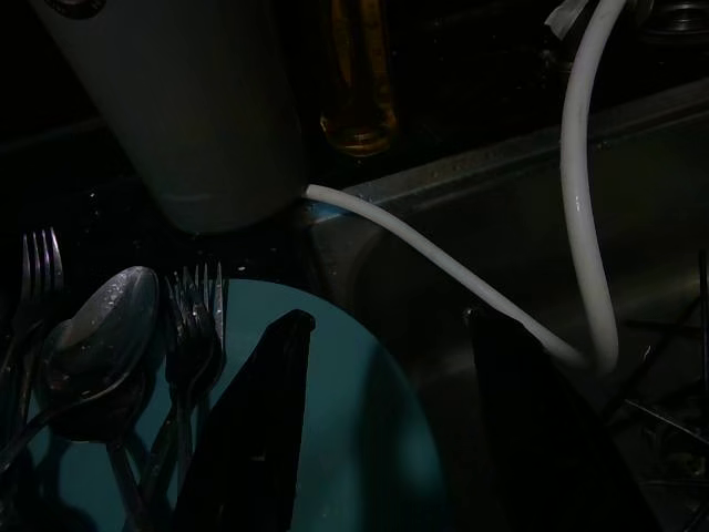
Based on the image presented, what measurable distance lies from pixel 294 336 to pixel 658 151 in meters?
0.39

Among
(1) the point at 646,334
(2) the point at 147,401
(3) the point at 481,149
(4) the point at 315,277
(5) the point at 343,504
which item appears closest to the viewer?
(5) the point at 343,504

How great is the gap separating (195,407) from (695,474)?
39.8 cm

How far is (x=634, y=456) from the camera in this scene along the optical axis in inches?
14.82

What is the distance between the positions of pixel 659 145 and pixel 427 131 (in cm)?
19.0

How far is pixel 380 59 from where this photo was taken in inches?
12.25

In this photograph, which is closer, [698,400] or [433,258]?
[433,258]

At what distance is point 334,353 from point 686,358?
406 millimetres

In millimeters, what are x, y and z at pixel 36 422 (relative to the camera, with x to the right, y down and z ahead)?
(-128, 64, 183)

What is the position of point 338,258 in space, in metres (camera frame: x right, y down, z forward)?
(-0.009, -0.004, 0.309)

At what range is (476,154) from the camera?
348mm

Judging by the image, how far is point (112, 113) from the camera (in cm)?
25.1

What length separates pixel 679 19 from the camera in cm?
37.8

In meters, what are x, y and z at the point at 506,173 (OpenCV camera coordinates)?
(0.120, -0.070, 0.345)

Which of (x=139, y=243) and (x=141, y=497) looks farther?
(x=139, y=243)

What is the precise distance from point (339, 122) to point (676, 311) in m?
0.38

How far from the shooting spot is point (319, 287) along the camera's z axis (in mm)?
281

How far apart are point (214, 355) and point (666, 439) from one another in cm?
39.1

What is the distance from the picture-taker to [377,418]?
6.44 inches

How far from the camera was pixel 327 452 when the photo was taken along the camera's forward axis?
0.17 meters

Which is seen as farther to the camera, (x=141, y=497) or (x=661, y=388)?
(x=661, y=388)

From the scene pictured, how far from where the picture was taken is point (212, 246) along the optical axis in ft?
0.95

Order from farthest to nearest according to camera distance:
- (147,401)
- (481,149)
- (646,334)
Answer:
1. (646,334)
2. (481,149)
3. (147,401)
